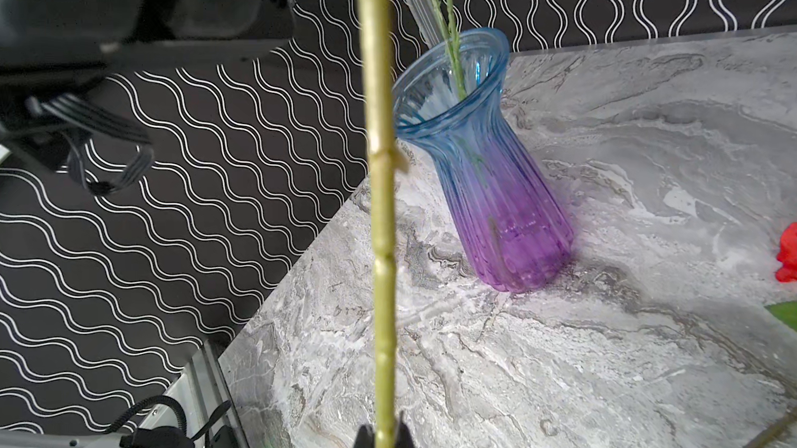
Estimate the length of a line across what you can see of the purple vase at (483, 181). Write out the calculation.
Actual size ~ 22.2 cm
Edge pixels: (437, 45), (521, 292)
Size in pixels = sqrt((521 - 437)**2 + (292 - 45)**2) = 261 px
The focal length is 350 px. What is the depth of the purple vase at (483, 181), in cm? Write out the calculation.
Depth = focal length * actual size / size in pixels = 350 * 22.2 / 261 = 29.8 cm
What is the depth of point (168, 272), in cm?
58.3
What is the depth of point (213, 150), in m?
0.570
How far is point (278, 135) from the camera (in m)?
0.624
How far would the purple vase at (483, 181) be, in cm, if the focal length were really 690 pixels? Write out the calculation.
Depth = focal length * actual size / size in pixels = 690 * 22.2 / 261 = 58.7 cm
